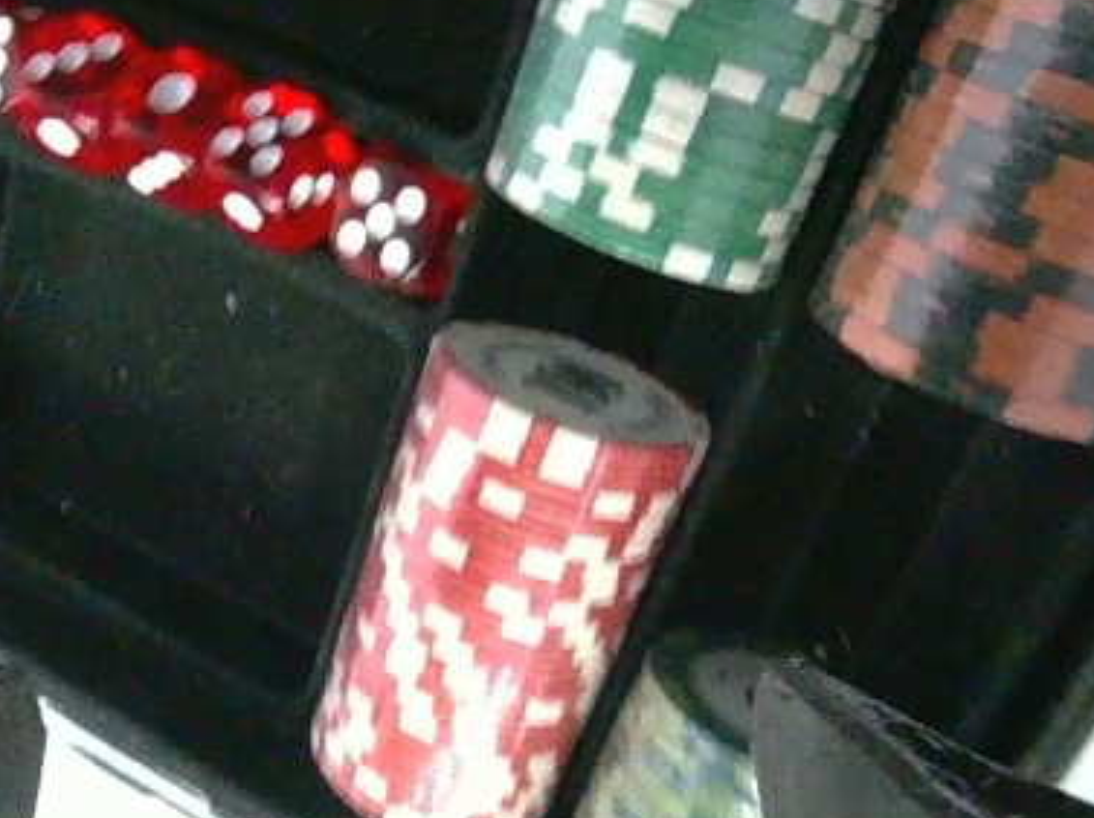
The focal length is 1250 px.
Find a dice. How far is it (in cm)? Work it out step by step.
Pixel: (399, 207)
Edges: (338, 202), (456, 243)
Size in pixels = sqrt((456 - 338)**2 + (243 - 202)**2) = 125 px
Actual size ~ 1.8 cm
Depth = focal length * actual size / size in pixels = 1250 * 1.8 / 125 = 18.0 cm
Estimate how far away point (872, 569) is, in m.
0.180
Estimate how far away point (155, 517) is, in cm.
23.4
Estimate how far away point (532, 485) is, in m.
0.158
